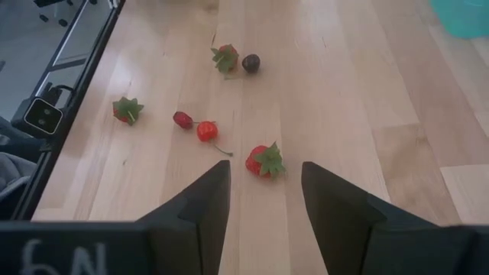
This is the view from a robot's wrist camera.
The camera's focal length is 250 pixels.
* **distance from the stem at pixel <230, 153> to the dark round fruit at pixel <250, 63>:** 0.12 m
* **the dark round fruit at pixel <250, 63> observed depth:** 0.33 m
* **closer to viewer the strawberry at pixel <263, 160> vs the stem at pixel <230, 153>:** The strawberry
